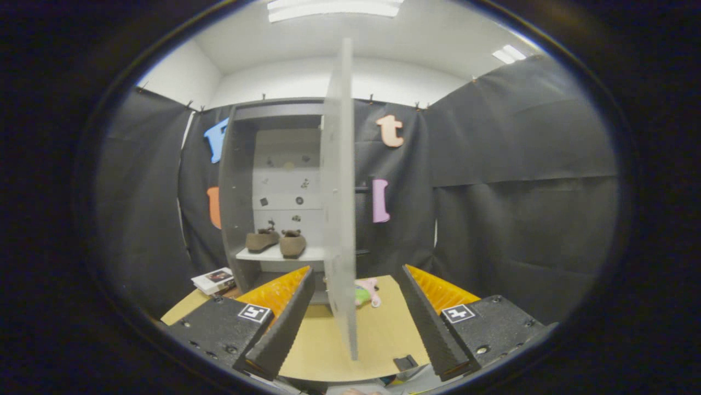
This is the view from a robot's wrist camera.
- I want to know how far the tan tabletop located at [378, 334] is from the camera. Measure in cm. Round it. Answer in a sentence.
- From the viewpoint of this photo, the tan tabletop located at [378, 334] is 46 centimetres away.
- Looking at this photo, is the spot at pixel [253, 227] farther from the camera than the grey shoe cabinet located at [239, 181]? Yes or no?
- yes
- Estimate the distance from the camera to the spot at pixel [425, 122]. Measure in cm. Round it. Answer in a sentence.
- Relative to the camera, the spot at pixel [425, 122] sits at a depth of 111 centimetres.
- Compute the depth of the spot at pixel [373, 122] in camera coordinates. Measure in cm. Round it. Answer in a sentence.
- The spot at pixel [373, 122] appears at a camera distance of 107 centimetres.
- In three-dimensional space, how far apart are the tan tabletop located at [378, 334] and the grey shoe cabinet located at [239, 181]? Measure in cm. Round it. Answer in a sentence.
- The distance of the tan tabletop located at [378, 334] from the grey shoe cabinet located at [239, 181] is about 83 centimetres.
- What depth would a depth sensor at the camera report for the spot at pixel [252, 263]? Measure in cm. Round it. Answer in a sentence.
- Measured from the camera, the spot at pixel [252, 263] is 65 centimetres away.
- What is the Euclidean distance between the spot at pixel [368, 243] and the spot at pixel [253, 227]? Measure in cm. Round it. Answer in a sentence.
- Taking depth into account, the spot at pixel [368, 243] and the spot at pixel [253, 227] are 67 centimetres apart.
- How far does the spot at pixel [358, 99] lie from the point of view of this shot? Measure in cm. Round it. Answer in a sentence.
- The spot at pixel [358, 99] sits 105 centimetres from the camera.
